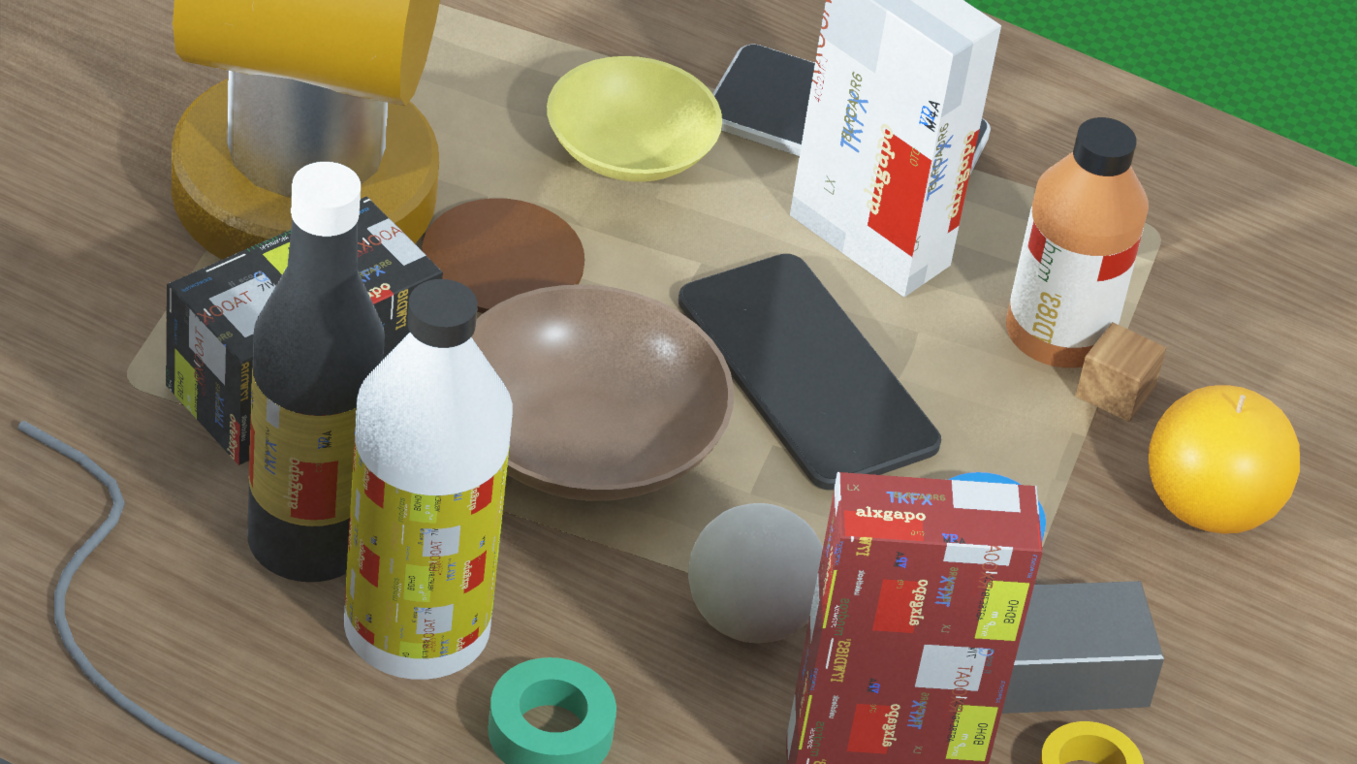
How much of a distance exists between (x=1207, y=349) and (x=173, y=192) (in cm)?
54.9

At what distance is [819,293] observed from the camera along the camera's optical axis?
6.475 ft

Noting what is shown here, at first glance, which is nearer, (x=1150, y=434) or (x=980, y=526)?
(x=980, y=526)

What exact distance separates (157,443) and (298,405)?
16.3cm

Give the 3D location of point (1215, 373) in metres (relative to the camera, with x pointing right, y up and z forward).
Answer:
(0.281, 0.004, 1.974)

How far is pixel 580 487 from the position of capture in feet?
5.965

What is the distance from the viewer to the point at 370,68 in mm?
1857

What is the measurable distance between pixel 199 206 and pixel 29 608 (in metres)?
0.261

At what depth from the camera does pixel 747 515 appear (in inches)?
70.07

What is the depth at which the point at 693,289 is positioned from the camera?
1966 millimetres

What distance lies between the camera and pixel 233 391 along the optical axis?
1826mm

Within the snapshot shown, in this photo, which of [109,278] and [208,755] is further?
[109,278]

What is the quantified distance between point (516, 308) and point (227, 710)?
277 mm

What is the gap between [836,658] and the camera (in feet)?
5.473

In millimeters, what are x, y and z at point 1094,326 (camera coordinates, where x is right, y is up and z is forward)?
(215, 29, 1946)

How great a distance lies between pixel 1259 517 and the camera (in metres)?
1.862

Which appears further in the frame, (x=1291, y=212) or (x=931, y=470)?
(x=1291, y=212)
